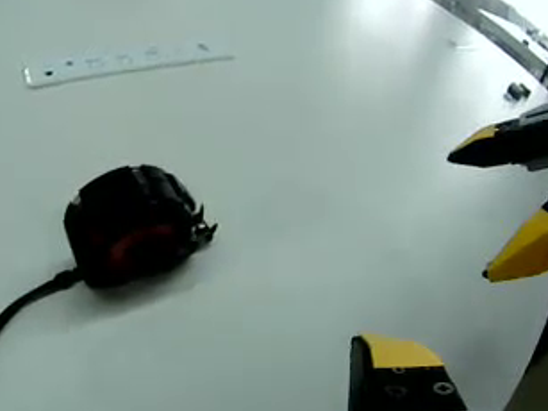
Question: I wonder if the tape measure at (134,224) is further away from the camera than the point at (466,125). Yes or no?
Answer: no

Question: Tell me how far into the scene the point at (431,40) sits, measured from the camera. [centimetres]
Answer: about 100.1 cm

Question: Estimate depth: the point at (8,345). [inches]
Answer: about 7.8 in

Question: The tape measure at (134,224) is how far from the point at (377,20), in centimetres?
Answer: about 96.6 cm

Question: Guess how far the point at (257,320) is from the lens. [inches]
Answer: about 11.1 in

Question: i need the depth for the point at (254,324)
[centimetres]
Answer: about 27.8 cm

